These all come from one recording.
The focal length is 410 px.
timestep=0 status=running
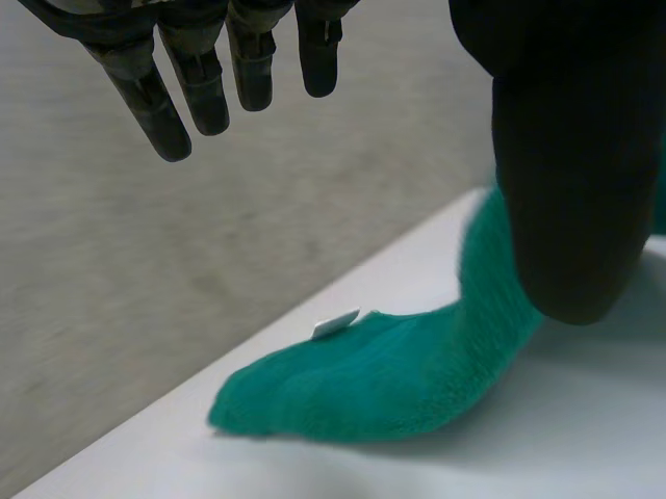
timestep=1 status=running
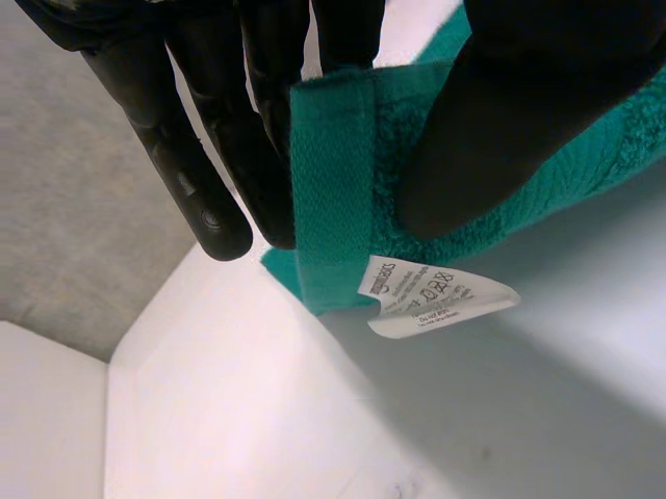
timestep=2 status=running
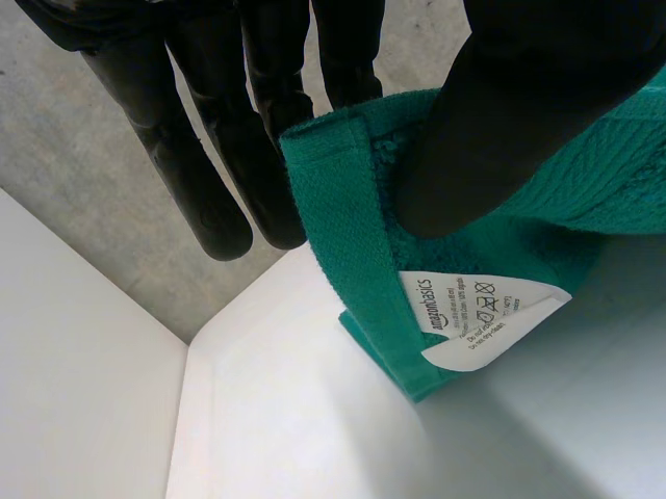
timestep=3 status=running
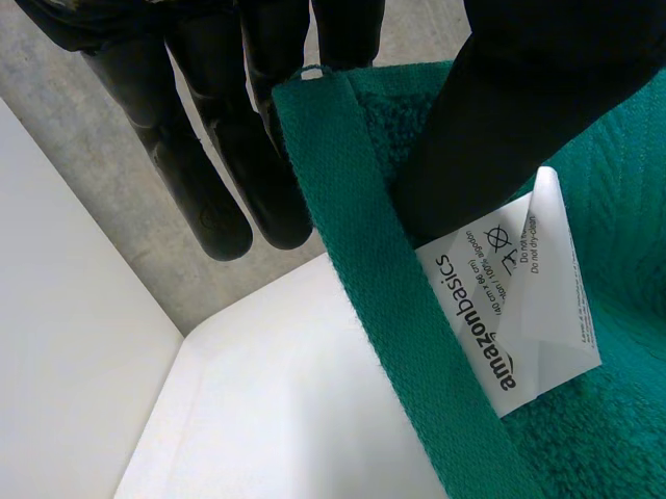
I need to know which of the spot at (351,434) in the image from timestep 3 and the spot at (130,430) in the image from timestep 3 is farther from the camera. The spot at (130,430) in the image from timestep 3 is deeper.
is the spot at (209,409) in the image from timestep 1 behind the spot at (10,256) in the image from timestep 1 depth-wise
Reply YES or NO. NO.
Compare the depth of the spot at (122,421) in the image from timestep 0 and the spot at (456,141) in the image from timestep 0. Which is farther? The spot at (456,141) in the image from timestep 0, it's more distant.
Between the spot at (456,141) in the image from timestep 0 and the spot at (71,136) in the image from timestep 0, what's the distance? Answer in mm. About 721 mm, straight-line.
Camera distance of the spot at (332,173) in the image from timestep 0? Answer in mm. Depth: 725 mm.
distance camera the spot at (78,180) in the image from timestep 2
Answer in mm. Around 626 mm.
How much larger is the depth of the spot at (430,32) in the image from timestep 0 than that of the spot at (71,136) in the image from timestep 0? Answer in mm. Just about 345 mm.
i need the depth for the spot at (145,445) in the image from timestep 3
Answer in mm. Maybe 404 mm.
